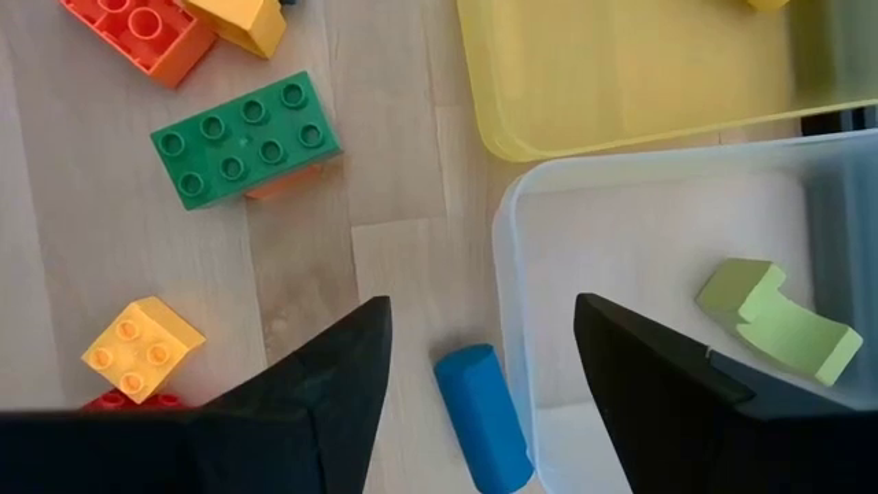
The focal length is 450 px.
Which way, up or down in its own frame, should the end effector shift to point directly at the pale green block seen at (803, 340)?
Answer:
Down
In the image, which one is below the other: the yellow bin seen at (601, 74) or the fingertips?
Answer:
The fingertips
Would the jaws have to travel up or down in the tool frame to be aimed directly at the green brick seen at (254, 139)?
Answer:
Up
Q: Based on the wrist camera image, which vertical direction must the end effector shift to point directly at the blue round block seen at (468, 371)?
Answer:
Down
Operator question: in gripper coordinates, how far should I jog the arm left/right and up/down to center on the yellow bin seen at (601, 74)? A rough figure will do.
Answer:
71 mm right, 59 mm up
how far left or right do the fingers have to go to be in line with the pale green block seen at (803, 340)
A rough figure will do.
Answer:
165 mm right
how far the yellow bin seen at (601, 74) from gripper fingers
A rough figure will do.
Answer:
172 mm
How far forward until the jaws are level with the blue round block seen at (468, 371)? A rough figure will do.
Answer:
69 mm
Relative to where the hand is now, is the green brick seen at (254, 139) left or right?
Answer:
Left
